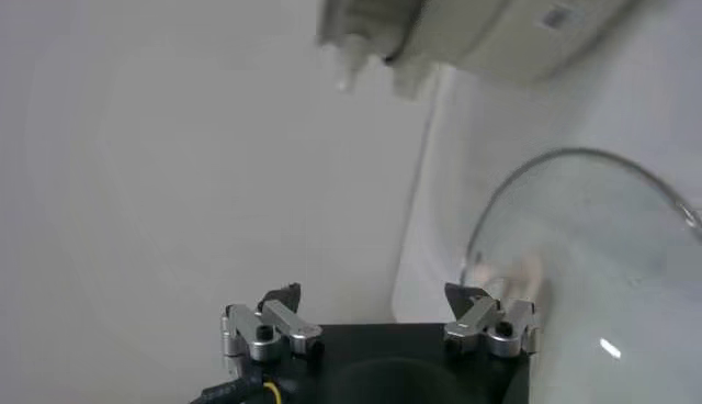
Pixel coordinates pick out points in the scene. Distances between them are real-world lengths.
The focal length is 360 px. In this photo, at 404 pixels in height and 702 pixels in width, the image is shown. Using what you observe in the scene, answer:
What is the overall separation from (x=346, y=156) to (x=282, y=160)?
116mm

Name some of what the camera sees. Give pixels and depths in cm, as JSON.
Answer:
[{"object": "cover", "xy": [592, 253], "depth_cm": 26.1}]

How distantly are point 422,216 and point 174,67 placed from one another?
48.5 centimetres

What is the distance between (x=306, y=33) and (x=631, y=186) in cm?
52.8

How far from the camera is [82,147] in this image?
1.991 feet

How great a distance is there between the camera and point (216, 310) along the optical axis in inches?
28.26

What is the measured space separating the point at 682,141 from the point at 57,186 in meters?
0.818

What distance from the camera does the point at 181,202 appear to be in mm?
654

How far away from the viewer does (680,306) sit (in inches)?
7.84

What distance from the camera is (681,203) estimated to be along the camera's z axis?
0.207 meters

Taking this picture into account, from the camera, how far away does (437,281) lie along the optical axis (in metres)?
0.529

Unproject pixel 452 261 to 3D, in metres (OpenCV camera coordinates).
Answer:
(0.133, 0.076, 0.490)

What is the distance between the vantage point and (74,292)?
67.8 cm

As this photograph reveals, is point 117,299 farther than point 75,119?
Yes

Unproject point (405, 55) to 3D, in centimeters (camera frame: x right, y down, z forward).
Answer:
(4.5, -13.1, 31.5)

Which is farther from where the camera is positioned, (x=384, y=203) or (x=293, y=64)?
(x=384, y=203)

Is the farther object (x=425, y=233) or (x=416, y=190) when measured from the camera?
(x=416, y=190)

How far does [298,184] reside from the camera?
0.670 meters
